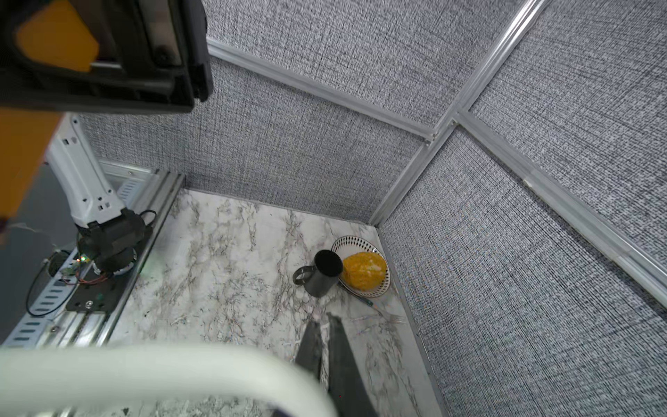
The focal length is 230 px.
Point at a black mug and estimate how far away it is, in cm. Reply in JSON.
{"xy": [318, 275], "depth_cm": 58.3}
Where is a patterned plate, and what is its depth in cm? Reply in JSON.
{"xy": [348, 245], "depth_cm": 79.3}
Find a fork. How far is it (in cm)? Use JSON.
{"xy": [394, 319], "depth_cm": 68.5}
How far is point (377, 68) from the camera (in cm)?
62.6
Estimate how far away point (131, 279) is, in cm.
49.1
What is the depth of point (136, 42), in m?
0.090
